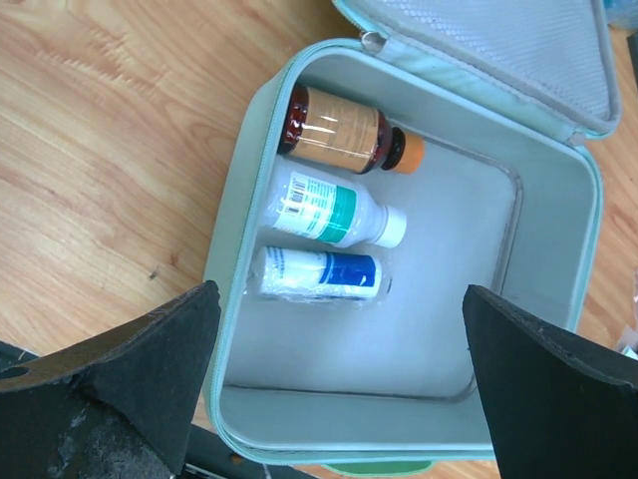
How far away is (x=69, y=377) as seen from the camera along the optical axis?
7.3 cm

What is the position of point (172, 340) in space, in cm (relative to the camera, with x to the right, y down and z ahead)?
(-3.7, 2.6, 11.2)

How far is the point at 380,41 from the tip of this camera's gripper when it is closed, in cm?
14.5

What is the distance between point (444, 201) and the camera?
341mm

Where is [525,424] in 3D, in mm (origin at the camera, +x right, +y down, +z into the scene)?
(49, 43, 97)

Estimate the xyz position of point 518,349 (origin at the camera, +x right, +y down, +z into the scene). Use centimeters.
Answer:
(4.9, 2.7, 10.1)

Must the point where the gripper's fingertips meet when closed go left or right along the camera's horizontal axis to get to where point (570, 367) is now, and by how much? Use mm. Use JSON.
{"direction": "right", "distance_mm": 40}

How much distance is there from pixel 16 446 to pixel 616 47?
20.87 inches

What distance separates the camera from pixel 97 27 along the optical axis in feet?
0.83

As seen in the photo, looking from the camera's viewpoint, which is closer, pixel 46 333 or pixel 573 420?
pixel 573 420

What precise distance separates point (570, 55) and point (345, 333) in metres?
0.26

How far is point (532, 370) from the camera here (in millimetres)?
94

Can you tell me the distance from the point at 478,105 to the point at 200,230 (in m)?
0.19

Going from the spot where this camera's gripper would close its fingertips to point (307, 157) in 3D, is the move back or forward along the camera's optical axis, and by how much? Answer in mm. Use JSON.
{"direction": "forward", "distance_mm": 115}

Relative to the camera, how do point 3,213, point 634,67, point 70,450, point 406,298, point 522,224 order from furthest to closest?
1. point 634,67
2. point 522,224
3. point 406,298
4. point 3,213
5. point 70,450

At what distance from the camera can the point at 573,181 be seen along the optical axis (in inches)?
12.25

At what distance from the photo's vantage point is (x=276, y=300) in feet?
0.98

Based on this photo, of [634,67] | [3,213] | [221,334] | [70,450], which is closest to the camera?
[70,450]

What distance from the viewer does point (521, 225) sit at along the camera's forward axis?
1.179ft

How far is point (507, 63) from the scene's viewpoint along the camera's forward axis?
0.827 ft

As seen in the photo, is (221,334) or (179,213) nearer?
(221,334)

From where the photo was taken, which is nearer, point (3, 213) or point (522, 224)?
point (3, 213)

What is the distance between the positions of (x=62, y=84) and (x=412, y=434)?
0.30m

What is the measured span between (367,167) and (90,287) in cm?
18.4

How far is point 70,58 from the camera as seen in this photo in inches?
9.85

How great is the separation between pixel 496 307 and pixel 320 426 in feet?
0.58

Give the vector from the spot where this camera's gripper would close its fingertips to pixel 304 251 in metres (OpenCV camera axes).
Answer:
(-0.016, -0.011, 0.130)
